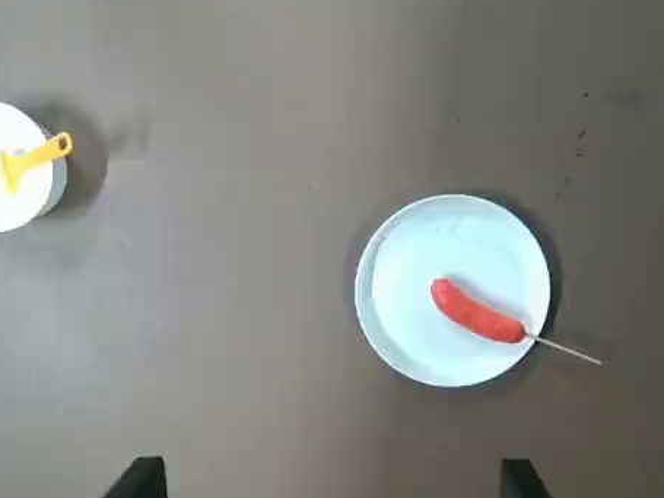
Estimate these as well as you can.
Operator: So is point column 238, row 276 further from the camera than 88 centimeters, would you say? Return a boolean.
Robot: false
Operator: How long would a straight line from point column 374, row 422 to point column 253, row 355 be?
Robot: 13.9 centimeters
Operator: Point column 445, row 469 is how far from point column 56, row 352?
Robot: 41.4 centimeters
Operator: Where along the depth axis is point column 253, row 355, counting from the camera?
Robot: 56.9 centimeters
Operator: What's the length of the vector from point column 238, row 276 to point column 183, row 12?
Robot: 25.6 centimeters
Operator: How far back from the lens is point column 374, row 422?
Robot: 56.2 centimeters
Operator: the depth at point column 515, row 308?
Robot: 53.3 centimeters
